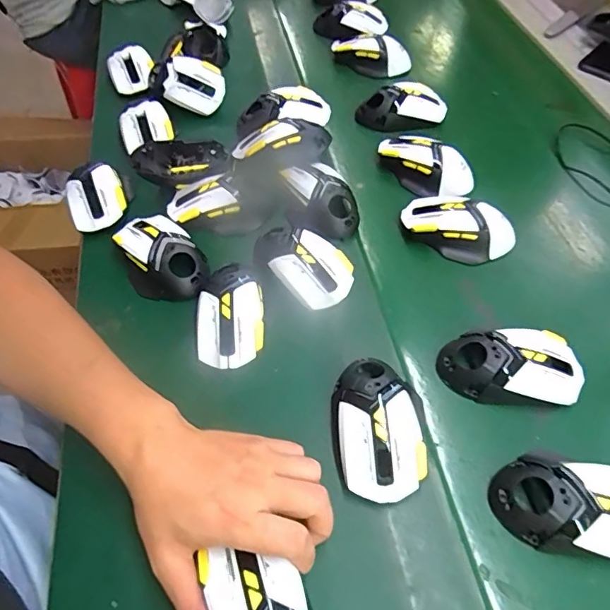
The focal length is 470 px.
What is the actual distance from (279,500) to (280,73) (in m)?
0.678

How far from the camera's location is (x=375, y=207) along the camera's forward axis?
0.565 meters

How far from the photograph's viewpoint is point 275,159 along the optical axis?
0.559 m

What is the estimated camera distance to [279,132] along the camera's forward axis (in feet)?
1.826

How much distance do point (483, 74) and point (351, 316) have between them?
526 millimetres

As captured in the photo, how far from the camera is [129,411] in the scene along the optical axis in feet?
1.127

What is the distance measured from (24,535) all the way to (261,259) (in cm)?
30.9

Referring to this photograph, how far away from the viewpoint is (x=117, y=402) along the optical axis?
1.137ft

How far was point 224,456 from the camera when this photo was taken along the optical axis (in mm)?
334

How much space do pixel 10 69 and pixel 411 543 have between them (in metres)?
2.603

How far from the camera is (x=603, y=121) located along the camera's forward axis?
63.8 cm

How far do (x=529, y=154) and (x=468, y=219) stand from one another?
0.205 meters

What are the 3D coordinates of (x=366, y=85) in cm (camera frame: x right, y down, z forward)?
(9.4, -33.9, 72.6)

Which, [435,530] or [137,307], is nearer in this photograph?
[435,530]

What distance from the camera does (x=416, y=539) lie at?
0.345 m

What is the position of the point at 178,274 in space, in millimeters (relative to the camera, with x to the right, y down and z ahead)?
(-125, -30, 466)

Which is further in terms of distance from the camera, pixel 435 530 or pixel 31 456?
pixel 31 456

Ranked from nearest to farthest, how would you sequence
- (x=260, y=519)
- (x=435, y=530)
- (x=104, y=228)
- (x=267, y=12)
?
(x=260, y=519), (x=435, y=530), (x=104, y=228), (x=267, y=12)

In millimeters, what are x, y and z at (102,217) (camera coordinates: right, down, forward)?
(-223, -97, 520)

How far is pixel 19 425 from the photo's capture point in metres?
0.441

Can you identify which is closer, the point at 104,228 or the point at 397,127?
the point at 104,228

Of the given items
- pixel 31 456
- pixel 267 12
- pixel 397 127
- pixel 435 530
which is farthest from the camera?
pixel 267 12

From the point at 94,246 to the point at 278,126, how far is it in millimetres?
251
